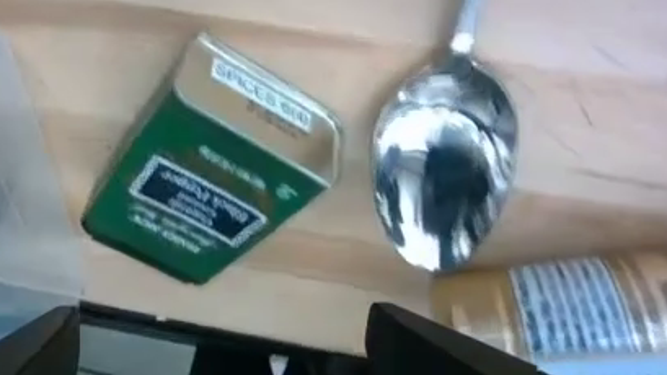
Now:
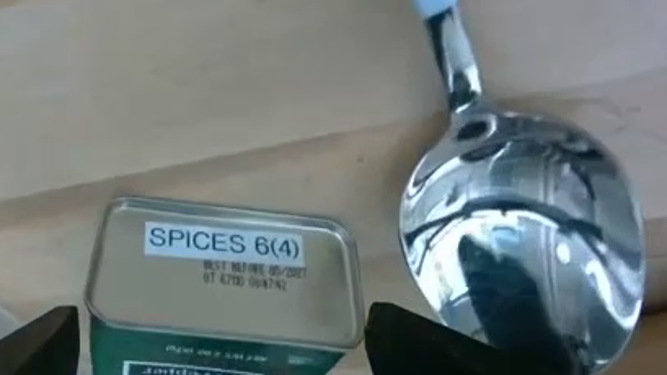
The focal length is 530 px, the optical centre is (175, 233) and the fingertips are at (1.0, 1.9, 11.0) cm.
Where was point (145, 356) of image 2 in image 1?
[177, 155]
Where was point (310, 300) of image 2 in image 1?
[309, 154]
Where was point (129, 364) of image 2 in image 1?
[157, 161]
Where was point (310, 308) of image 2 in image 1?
[308, 159]
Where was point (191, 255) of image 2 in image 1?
[241, 91]
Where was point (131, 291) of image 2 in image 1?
[197, 94]
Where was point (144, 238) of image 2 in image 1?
[211, 67]
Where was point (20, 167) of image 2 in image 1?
out of view
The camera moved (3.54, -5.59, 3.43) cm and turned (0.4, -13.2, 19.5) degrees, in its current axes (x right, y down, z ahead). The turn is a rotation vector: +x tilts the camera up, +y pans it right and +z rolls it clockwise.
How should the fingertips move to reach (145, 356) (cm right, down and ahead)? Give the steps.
In image 1: (177, 155)
Lens distortion: small
Corrected for the turn = (177, 155) rotated by (-0.4, 13.2, -19.5) degrees = (272, 140)
Shift in y = 140 − 356 = -216 px
Pixels from centre = 140 − 233 = -93 px
Depth = (focal length × move down − pixels from centre × move ahead) ÷ shift = (530 × (-5.59) − (-93) × 3.43) ÷ (-216) = (-2962.7 − (-318.99)) ÷ (-216) = -2643.71 ÷ (-216) = 12.2 cm
Right of the camera = (x − centre x) × depth ÷ focal length = (145 − 175) × 12.2 ÷ 530 = -0.7 cm
Down from the camera = (y − centre y) × depth ÷ focal length = (356 − 233) × 12.2 ÷ 530 = 2.8 cm
Offset = (right, down, depth) − fingertips = (-0.7, 2.8, 12.2) − (1.0, 1.9, 11.0) = (-1.7, 0.9, 1.2) cm
Between the fingers? maybe
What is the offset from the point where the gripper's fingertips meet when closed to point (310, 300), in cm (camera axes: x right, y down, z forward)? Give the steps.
In image 1: (309, 154)
Lens distortion: small
Corrected for the turn = (309, 154) rotated by (-0.4, 13.2, -19.5) degrees = (409, 86)
Shift in y = 86 − 300 = -214 px
Pixels from centre = 86 − 233 = -147 px
Depth = (focal length × move down − pixels from centre × move ahead) ÷ shift = (530 × (-5.59) − (-147) × 3.43) ÷ (-214) = (-2962.7 − (-504.21)) ÷ (-214) = -2458.49 ÷ (-214) = 11.5 cm
Right of the camera = (x − centre x) × depth ÷ focal length = (310 − 175) × 11.5 ÷ 530 = 2.9 cm
Down from the camera = (y − centre y) × depth ÷ focal length = (300 − 233) × 11.5 ÷ 530 = 1.5 cm
Offset = (right, down, depth) − fingertips = (2.9, 1.5, 11.5) − (1.0, 1.9, 11.0) = (1.9, -0.4, 0.5) cm
Between the fingers? maybe
